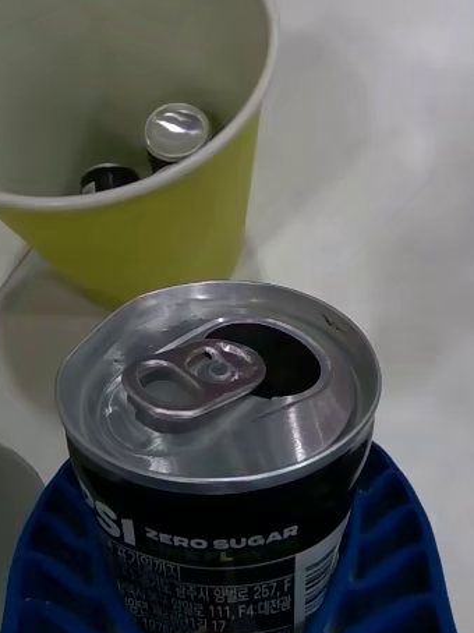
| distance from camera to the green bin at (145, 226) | 27.9 cm |
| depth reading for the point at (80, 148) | 43.2 cm |
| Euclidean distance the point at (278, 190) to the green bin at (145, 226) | 24.6 cm |
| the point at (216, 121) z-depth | 40.6 cm |
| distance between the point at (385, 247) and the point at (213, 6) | 24.6 cm |
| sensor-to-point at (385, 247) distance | 47.6 cm |
